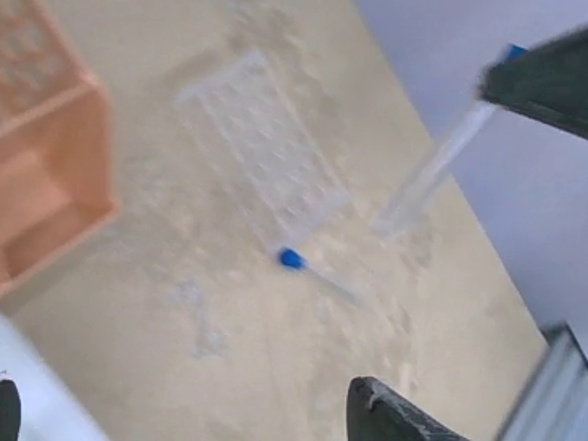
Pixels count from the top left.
### closer one? pixel column 287, row 70 / pixel column 149, row 166
pixel column 149, row 166

### What's the depth to pixel column 103, row 182?
approximately 15.2 inches

### Which one's nearer, pixel column 70, row 18 or pixel column 463, row 235?
pixel column 70, row 18

### Guess how far pixel column 23, row 97 is from the lens.
approximately 15.0 inches

